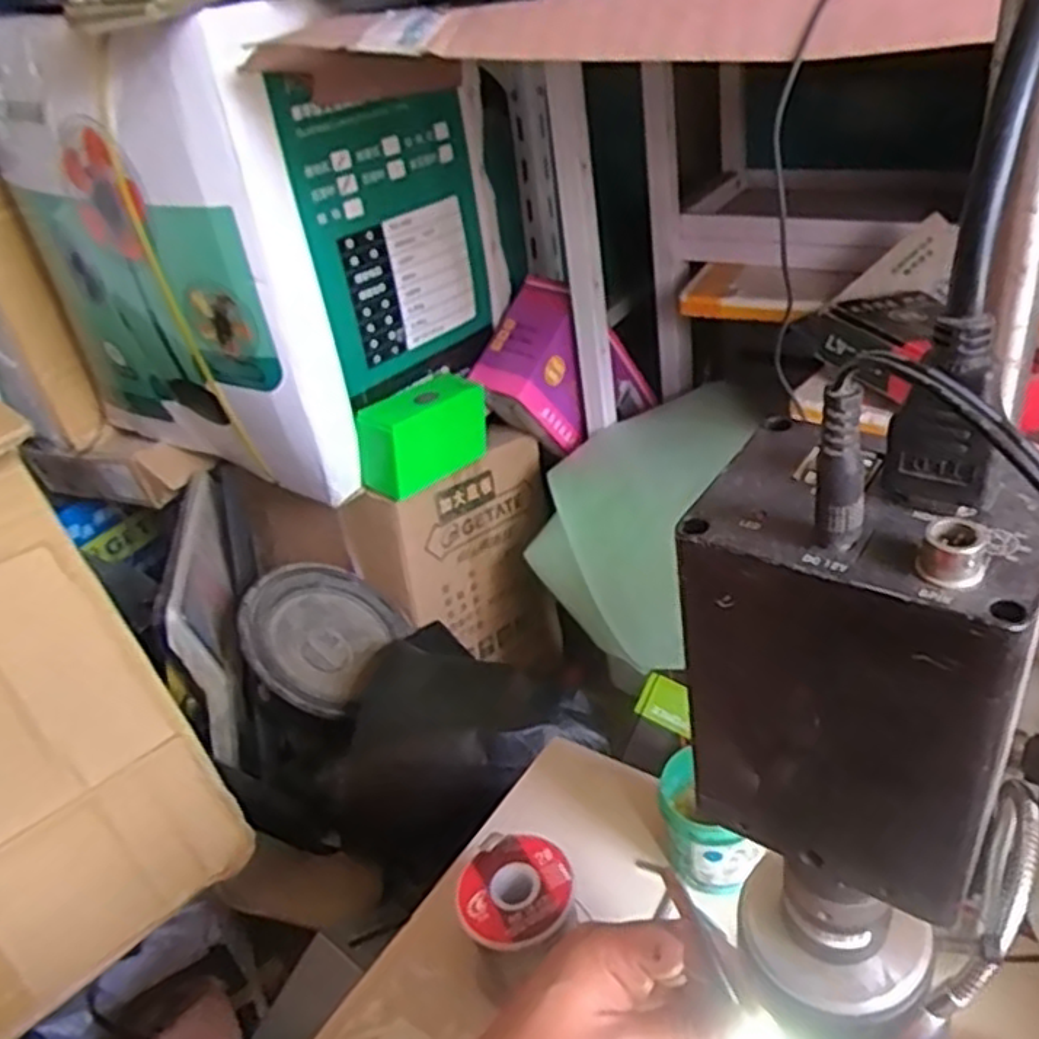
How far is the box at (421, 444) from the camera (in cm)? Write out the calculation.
Endpoints: (360, 465), (486, 405)
Physical size: about 16.9 cm
Size in pixels = sqrt((486 - 360)^2 + (465 - 405)^2) = 140 px
Focal length: about 840 px
Distance = focal length * physical size / size in pixels = 840 * 16.9 / 140 = 101.4 cm
